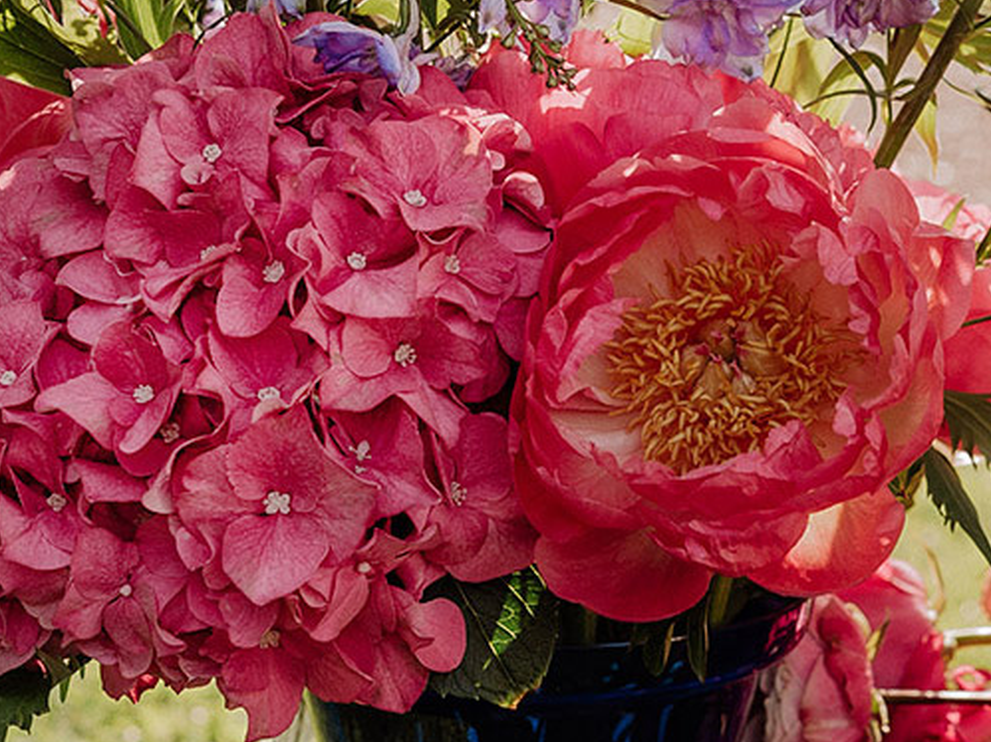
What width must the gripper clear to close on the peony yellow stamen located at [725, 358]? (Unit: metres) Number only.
0.052
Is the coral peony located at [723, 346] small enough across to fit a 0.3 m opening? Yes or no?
yes
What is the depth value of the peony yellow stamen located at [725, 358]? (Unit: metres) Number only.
0.862
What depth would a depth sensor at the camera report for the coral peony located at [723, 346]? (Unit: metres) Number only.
0.862
